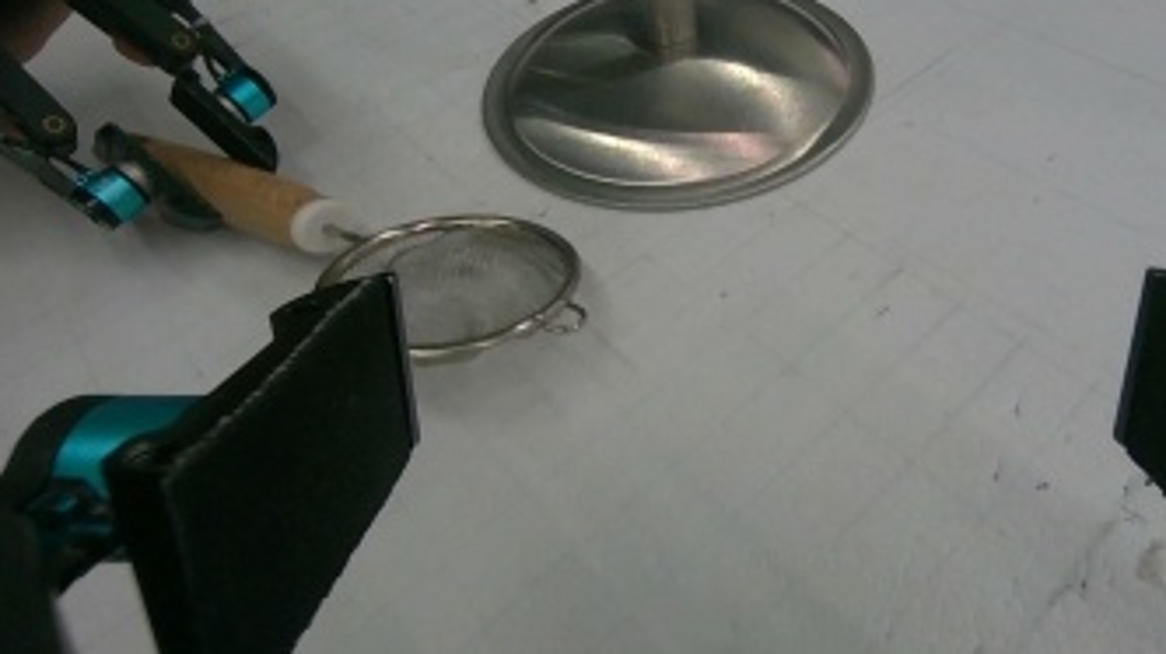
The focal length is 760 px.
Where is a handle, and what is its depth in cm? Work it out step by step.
Location: (267, 204)
Endpoints: (236, 230), (256, 170)
Size in pixels = sqrt((256 - 236)**2 + (230 - 170)**2) = 63 px
True size ~ 2.0 cm
Distance from the camera = focal length * true size / size in pixels = 760 * 2.0 / 63 = 24.1 cm
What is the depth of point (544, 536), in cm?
17.5
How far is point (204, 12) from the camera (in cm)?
36.4
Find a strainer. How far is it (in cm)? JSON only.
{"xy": [484, 267], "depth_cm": 22.6}
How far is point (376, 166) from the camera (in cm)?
27.3
